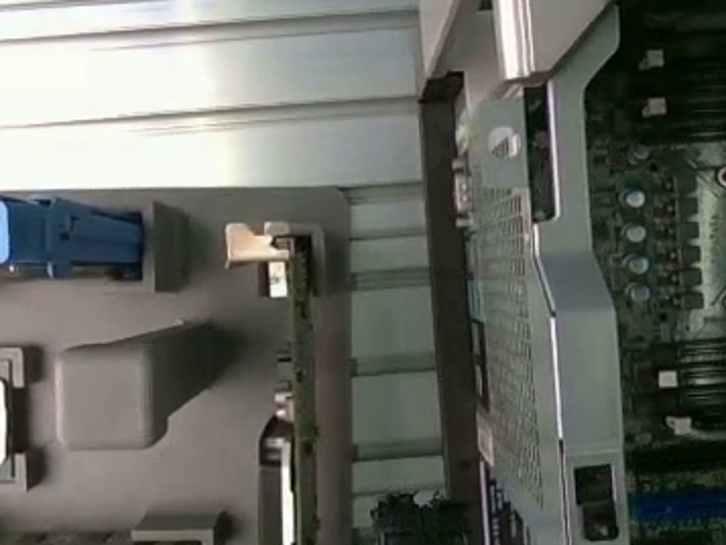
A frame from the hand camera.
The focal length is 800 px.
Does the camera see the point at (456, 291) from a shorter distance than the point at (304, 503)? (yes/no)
no
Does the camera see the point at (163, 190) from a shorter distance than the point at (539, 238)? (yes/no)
no
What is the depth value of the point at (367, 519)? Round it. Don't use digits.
thirty-seven centimetres
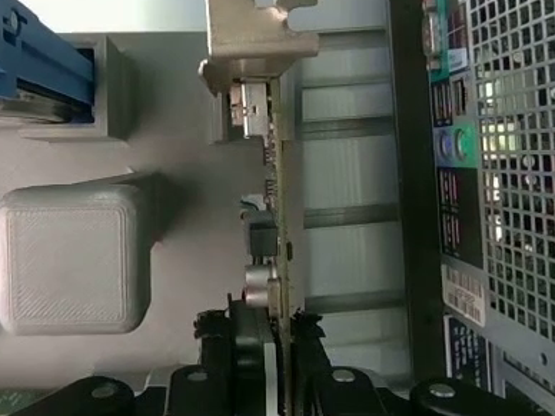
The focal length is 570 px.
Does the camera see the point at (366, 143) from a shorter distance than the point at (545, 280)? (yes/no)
no
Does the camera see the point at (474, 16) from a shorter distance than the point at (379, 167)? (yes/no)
yes
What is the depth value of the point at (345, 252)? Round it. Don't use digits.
twenty-six centimetres
